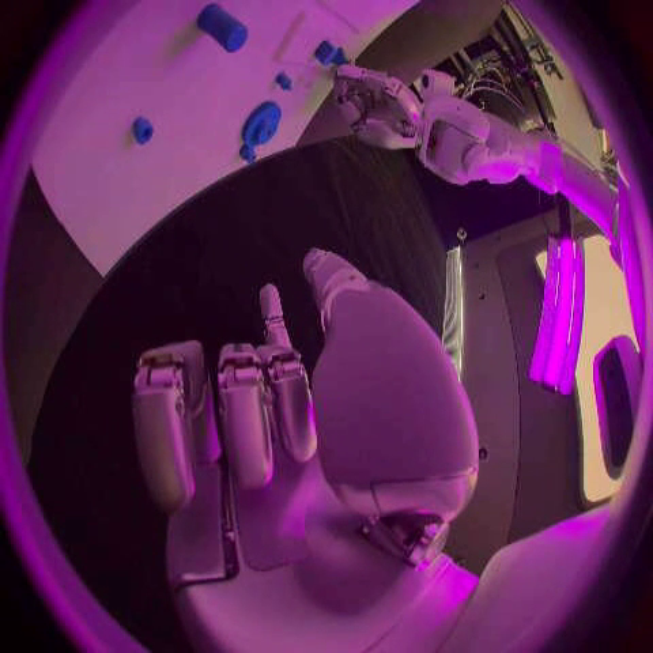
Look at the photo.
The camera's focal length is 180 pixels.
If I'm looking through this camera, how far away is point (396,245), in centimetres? Roughly 114.7 centimetres from the viewpoint.
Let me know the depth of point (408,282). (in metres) It's roughly 1.255 metres from the lens.
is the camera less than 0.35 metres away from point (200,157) yes
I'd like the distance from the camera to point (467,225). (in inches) The depth is 76.9 inches.
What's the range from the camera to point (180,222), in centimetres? Estimated at 19.4 centimetres.
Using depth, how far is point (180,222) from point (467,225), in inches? Approximately 118.0 inches.
